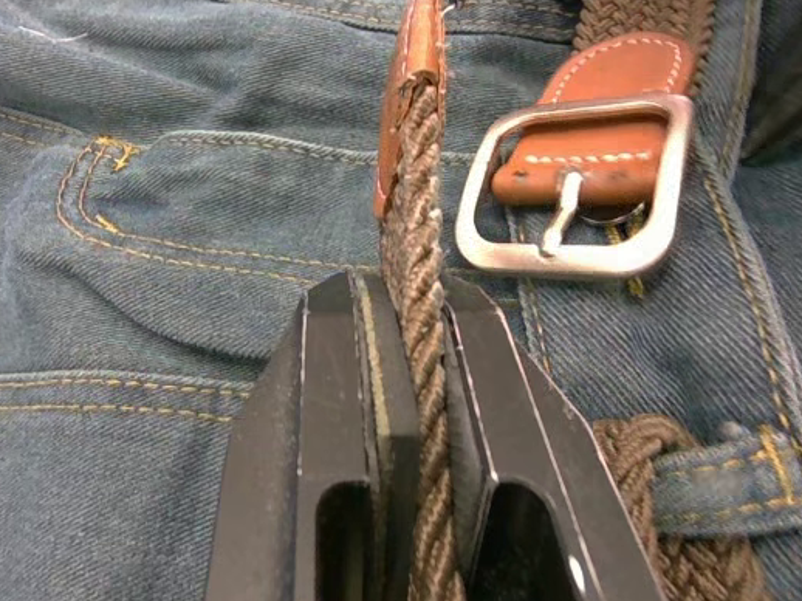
**Would the denim shorts at (116, 98) survive a crop that discards the left half of the image?
(a) yes
(b) no**
b

**For someone facing the lens head-on, which arm, right or left, could reach the denim shorts at (116, 98) without crossing their body?
(a) left
(b) right**
b

